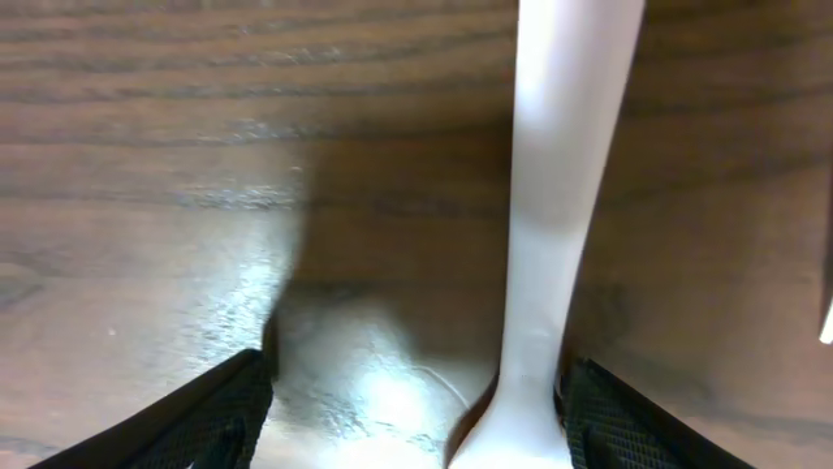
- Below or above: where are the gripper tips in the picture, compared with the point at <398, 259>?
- Below
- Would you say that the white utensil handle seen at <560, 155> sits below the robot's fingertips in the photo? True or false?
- False
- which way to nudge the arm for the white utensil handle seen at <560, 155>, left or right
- Right
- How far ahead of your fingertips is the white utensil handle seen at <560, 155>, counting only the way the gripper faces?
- Approximately 13mm
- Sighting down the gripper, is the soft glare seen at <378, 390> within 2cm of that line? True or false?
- True
